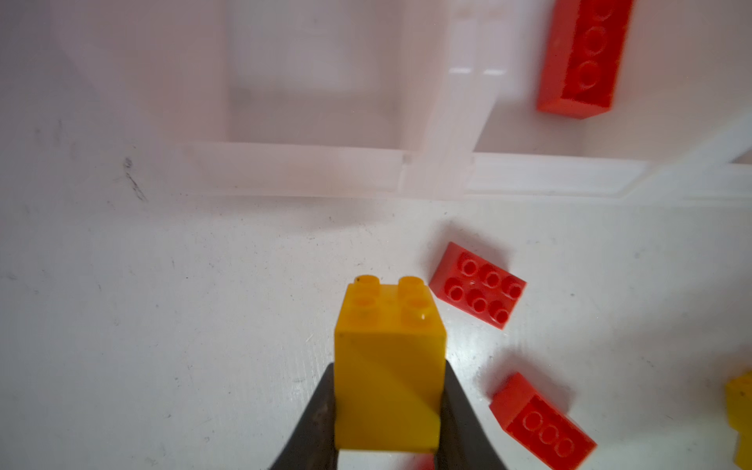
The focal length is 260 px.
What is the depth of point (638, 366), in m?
0.197
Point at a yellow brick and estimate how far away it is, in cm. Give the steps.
Position in the image: (388, 366)
Edges: (334, 362), (444, 365)
Size in pixels = sqrt((444 - 334)^2 + (365 - 362)^2) = 110 px
Physical size: about 3.0 cm
Distance = focal length * physical size / size in pixels = 260 * 3.0 / 110 = 7.1 cm
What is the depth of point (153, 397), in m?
0.167
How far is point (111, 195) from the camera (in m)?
0.149
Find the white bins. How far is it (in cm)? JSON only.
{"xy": [549, 175], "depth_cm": 12.6}
